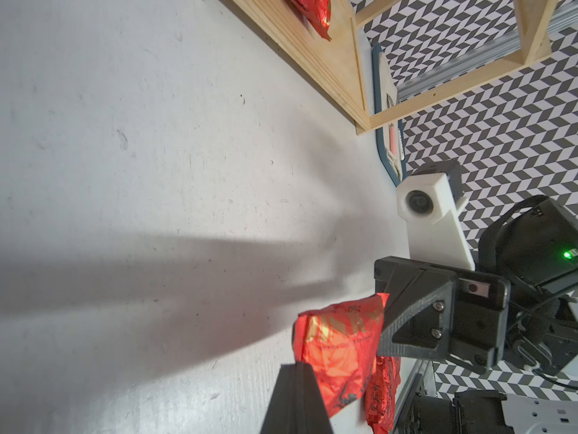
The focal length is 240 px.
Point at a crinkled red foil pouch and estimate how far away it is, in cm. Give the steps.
Location: (337, 332)
Edge pixels: (336, 304), (359, 397)
Apparent span = √((359 − 336)² + (397 − 304)²) = 96 px
Physical span ≈ 4.8 cm
Depth = focal length × physical span / apparent span = 240 × 4.8 / 96 = 12.0 cm
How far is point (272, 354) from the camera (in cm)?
17.9
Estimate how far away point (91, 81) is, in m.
0.11
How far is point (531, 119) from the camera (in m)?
0.62
